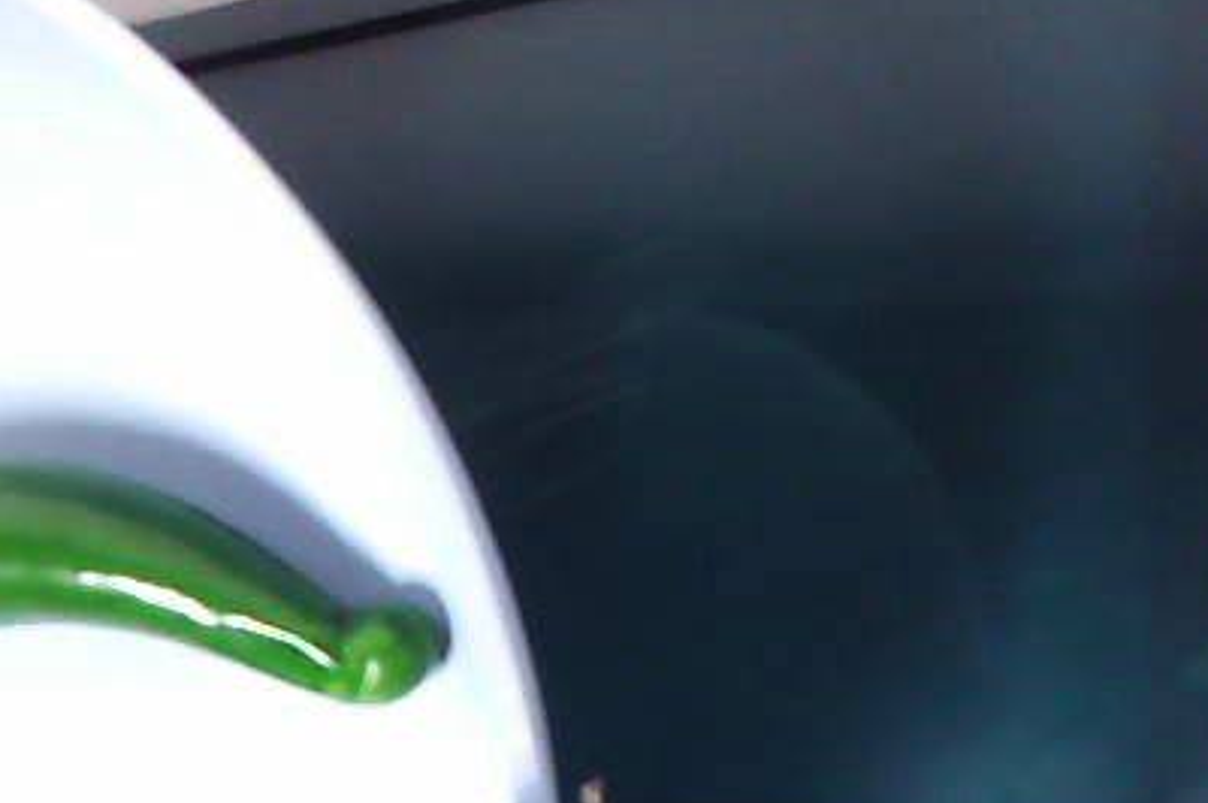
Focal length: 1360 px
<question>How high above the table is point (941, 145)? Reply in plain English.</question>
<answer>It's 0 mm up.</answer>
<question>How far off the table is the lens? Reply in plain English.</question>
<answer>The camera is at 217 mm.</answer>
